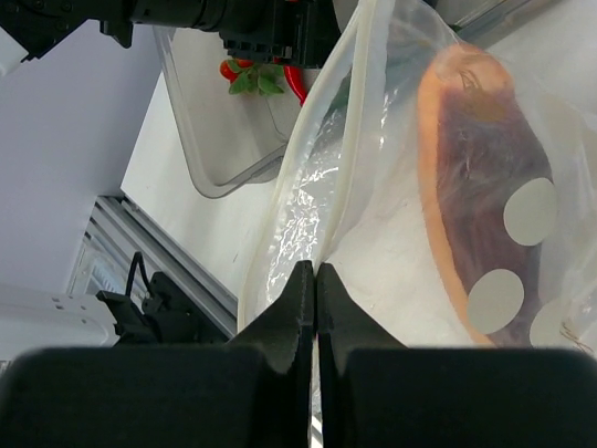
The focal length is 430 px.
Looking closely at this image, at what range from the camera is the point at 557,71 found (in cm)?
34.2

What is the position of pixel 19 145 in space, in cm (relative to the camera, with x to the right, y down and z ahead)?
(-39.5, -11.2, 62.6)

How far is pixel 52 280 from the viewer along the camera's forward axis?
0.784 meters

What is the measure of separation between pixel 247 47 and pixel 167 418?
1.221 feet

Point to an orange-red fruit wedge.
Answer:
(473, 200)

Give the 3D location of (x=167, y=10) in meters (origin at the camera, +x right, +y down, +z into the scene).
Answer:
(-0.086, -0.141, 0.286)

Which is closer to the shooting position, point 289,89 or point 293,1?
point 293,1

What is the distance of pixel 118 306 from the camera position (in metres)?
0.510

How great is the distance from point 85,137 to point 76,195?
0.340 ft

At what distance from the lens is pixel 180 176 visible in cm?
63.1

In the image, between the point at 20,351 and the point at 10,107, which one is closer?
the point at 20,351

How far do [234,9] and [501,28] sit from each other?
23.3 centimetres

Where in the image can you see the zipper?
(358, 87)

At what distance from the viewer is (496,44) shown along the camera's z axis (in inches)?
14.60

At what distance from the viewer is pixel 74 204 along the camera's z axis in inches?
29.04

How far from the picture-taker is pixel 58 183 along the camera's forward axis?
0.698 meters

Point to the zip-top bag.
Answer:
[395, 165]

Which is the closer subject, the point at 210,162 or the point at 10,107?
the point at 210,162

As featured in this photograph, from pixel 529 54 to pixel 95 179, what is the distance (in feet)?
2.181

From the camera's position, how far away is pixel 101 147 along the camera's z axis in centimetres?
71.7
